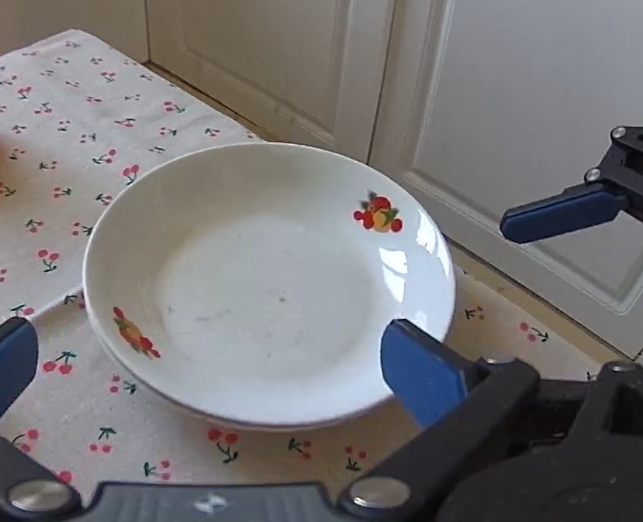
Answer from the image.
Query: Which is the closer of the two, the spot at pixel x=295, y=46 or the spot at pixel x=293, y=160?
Result: the spot at pixel x=293, y=160
Query: The spot at pixel x=379, y=83 or the spot at pixel x=217, y=152, which one's closer?
Result: the spot at pixel x=217, y=152
Query: Which is further into the scene, the spot at pixel x=554, y=372 or the spot at pixel x=60, y=465?
Result: the spot at pixel x=554, y=372
Query: So how far is the spot at pixel x=293, y=160 from the spot at pixel x=60, y=465? No need to be exact. Say it as you would aloud.
Result: twenty-two centimetres
Query: From this vantage point, how far off is the spot at pixel x=339, y=186? No need to be exact. Say it as you would aloud.
Result: thirty-four centimetres
Query: Compute the norm of the vector from the spot at pixel x=217, y=152 to the spot at pixel x=295, y=46. No need to be exact. Say it as you would aloud.
Result: seventy-two centimetres
Query: Determine the distance from the spot at pixel x=554, y=372 to the spot at pixel x=339, y=186. No need to be exact. Say it as you would aloud.
Result: seventeen centimetres
